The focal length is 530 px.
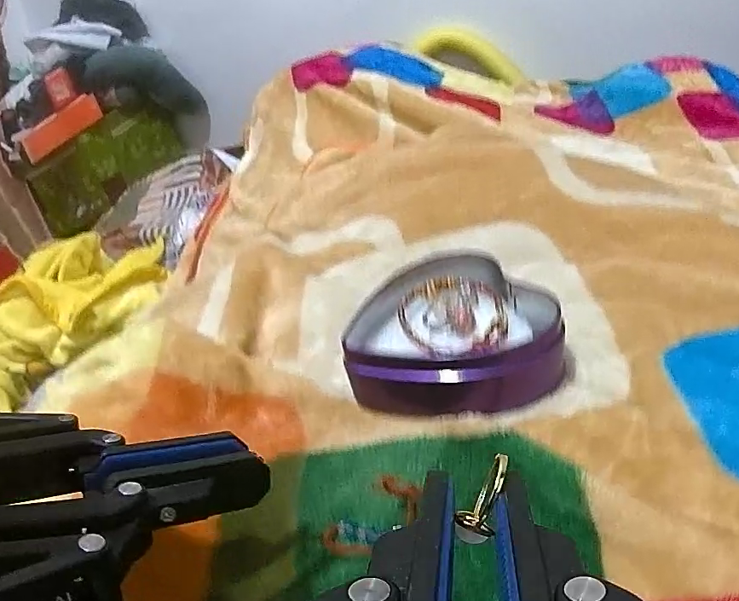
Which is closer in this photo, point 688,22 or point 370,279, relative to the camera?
point 370,279

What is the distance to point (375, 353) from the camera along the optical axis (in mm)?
226

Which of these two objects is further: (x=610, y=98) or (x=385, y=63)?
(x=385, y=63)

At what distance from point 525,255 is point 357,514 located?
18.9 cm

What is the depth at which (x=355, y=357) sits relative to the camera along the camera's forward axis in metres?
0.23

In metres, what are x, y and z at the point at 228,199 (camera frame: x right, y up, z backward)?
(-0.196, 0.141, -0.703)

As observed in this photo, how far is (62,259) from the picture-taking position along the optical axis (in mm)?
696

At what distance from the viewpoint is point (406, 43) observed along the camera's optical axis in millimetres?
1421

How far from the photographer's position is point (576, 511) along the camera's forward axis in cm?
15.9

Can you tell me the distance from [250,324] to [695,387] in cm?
25.5

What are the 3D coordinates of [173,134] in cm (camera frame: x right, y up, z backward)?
(-74.3, 62.2, -180.6)

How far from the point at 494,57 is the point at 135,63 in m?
1.14

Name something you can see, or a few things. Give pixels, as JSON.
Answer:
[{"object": "heart-shaped tin", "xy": [456, 350]}]

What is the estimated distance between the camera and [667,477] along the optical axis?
6.36 inches

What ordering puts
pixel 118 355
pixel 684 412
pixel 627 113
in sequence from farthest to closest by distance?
pixel 627 113 > pixel 118 355 > pixel 684 412

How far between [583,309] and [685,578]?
157mm

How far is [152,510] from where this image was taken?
0.13 meters

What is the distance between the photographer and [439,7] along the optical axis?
1318mm
